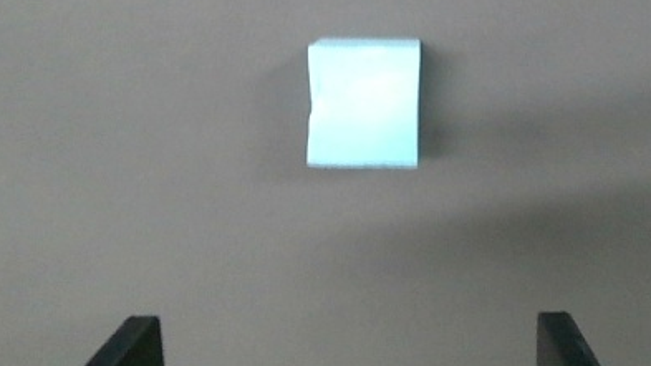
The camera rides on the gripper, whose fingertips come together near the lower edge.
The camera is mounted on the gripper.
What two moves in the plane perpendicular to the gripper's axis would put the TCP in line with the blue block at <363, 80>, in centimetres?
left: 0.5 cm / up: 6.4 cm
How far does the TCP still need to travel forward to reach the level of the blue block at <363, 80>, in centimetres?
17.4 cm
